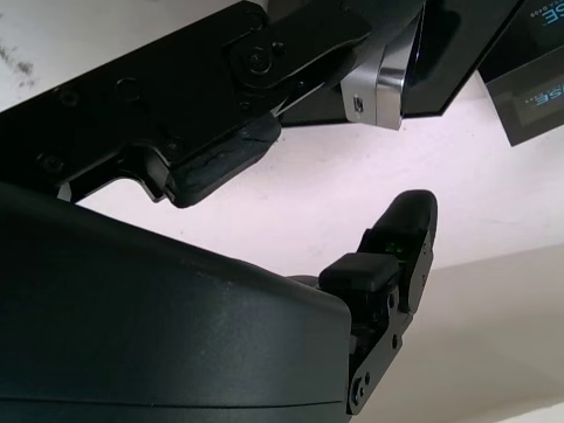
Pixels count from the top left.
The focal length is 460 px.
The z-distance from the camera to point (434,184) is 0.400m.
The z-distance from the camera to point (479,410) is 0.921m.
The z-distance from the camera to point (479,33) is 0.165m.
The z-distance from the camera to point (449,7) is 0.150m.
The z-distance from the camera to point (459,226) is 0.530m.
